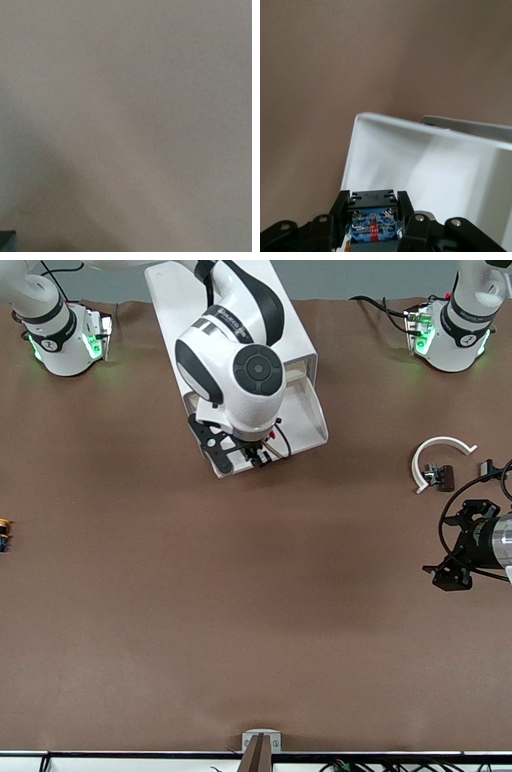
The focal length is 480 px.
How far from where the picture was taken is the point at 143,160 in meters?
0.504

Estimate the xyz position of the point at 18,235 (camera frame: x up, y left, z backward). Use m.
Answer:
(-0.132, 0.128, -0.618)

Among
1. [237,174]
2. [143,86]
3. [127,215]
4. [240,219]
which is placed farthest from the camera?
[127,215]

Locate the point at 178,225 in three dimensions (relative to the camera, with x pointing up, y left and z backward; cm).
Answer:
(-11.2, -6.1, -54.7)

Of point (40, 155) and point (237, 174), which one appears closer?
point (237, 174)

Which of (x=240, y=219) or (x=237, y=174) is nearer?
(x=237, y=174)

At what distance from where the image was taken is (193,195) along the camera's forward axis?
1.695ft

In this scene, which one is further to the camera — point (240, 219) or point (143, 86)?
point (240, 219)

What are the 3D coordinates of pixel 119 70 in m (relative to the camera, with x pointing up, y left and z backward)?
(0.052, 0.005, -0.448)

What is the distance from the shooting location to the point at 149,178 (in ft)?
1.695

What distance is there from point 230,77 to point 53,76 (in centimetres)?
17.0

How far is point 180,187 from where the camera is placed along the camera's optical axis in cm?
51.4

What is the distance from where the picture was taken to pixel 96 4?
1.359ft

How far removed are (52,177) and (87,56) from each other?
6.49 inches

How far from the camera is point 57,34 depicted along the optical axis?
442 millimetres

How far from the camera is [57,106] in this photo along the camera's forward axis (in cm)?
49.0

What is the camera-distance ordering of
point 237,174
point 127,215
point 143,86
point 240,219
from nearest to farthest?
point 143,86, point 237,174, point 240,219, point 127,215

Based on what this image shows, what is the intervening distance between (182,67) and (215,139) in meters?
0.086

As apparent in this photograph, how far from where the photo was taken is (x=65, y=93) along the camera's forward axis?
1.568ft

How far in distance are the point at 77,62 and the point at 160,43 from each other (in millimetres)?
83

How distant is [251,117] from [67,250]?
0.301m

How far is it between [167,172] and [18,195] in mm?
183

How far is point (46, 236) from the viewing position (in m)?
0.608
